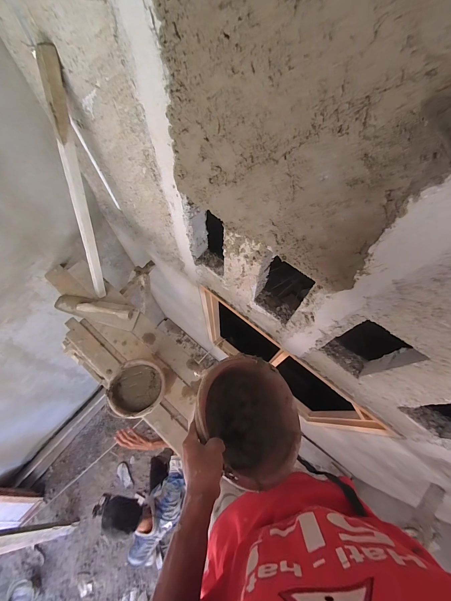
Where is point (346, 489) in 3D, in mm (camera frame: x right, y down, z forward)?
(207, 324, 455)

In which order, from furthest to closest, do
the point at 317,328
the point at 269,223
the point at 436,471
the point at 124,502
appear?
1. the point at 124,502
2. the point at 436,471
3. the point at 317,328
4. the point at 269,223

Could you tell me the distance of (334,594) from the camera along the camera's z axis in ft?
0.688

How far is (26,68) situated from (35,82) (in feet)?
0.153

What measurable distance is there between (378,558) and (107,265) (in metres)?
2.223

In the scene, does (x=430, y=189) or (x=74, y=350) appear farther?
(x=74, y=350)

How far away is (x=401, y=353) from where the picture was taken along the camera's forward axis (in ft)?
2.733

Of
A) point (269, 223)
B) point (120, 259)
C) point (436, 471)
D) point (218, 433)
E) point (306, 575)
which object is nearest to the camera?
point (306, 575)

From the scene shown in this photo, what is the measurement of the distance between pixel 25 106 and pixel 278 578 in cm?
168.7

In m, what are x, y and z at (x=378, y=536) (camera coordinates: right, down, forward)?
(0.165, 0.254, 0.287)

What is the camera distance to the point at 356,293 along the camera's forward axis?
2.036 feet

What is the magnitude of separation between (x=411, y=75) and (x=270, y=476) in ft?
2.156

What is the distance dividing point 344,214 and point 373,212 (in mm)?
51

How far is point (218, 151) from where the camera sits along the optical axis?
598mm

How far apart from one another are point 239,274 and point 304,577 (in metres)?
0.878

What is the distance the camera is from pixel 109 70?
680 millimetres

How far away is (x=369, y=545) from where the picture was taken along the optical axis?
26.4cm

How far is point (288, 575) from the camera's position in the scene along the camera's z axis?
9.60 inches

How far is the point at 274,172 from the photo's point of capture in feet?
1.696

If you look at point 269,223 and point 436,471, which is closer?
point 269,223

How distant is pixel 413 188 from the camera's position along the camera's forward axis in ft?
1.252

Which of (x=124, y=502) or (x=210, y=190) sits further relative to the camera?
(x=124, y=502)

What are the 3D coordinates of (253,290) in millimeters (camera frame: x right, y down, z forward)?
(111, -41, 1073)
